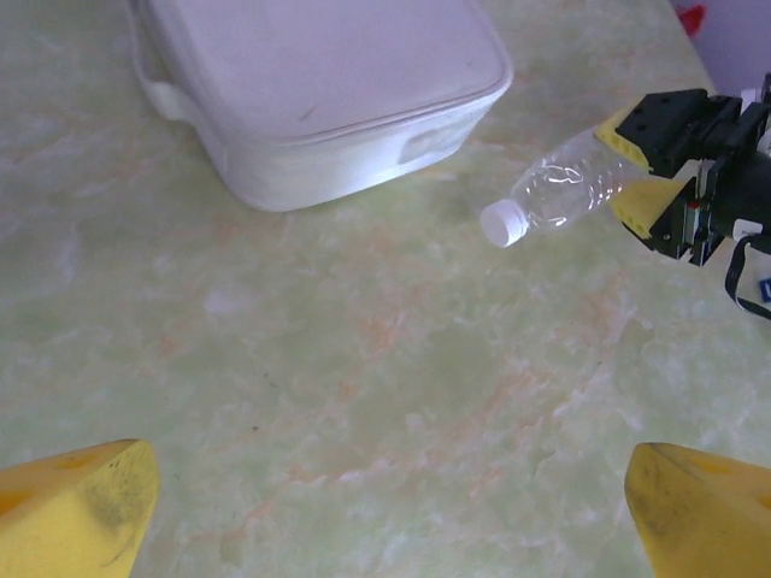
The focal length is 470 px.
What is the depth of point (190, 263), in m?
0.330
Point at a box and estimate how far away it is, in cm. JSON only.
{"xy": [325, 96], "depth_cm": 29.3}
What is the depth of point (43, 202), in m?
0.313
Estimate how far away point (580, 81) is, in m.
0.511
